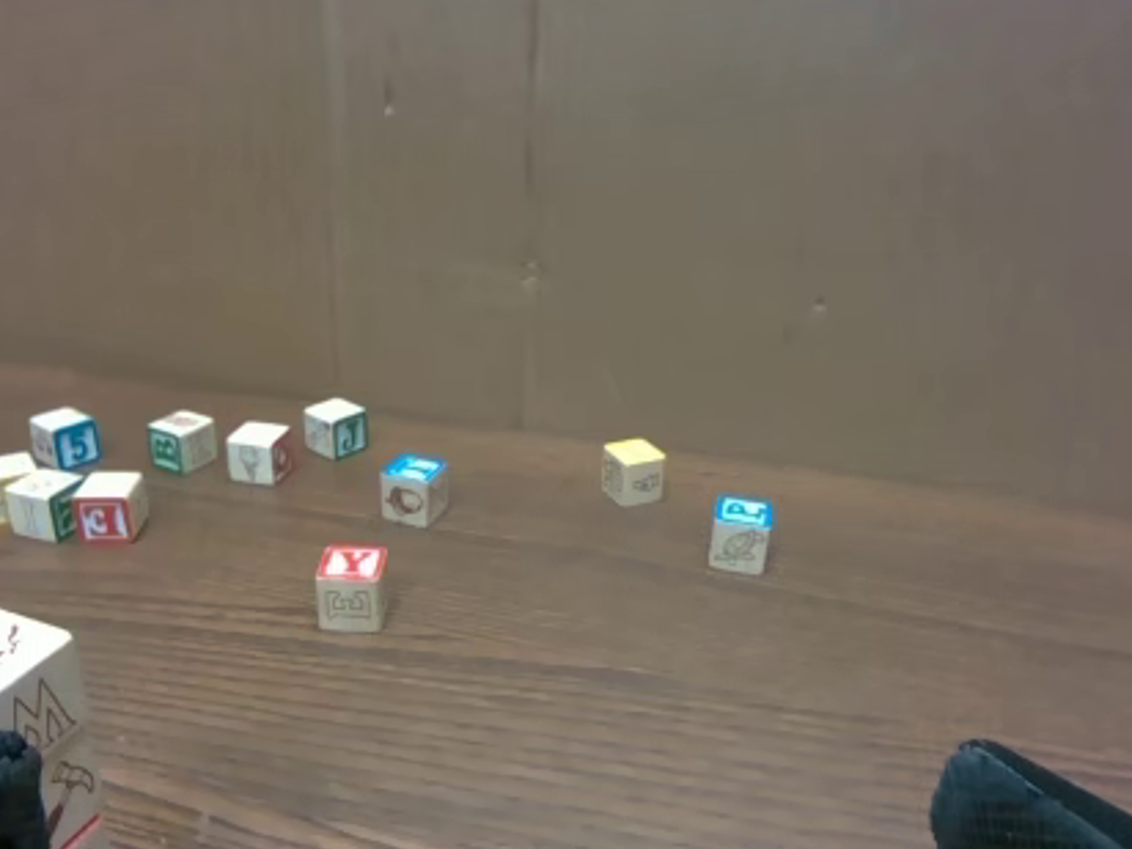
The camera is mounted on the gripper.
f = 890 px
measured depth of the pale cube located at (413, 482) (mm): 507
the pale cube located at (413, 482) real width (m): 0.040
